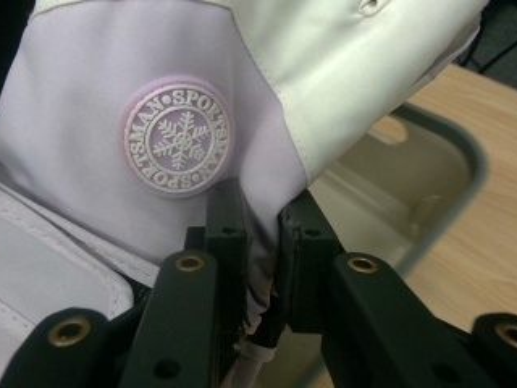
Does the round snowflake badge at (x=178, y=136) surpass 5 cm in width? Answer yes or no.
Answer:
no
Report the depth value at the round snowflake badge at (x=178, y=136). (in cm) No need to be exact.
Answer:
9
